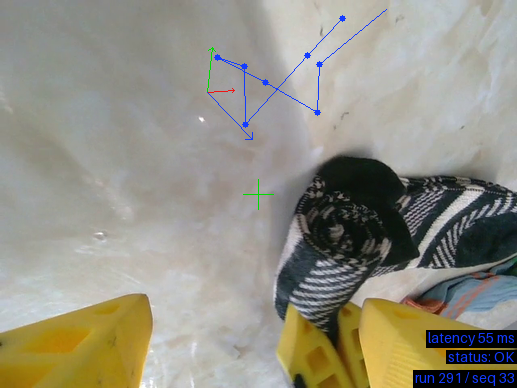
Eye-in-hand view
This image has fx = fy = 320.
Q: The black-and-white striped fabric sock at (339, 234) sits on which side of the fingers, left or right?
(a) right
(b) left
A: a
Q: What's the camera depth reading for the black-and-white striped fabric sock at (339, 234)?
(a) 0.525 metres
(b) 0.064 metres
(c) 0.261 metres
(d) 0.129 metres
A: d
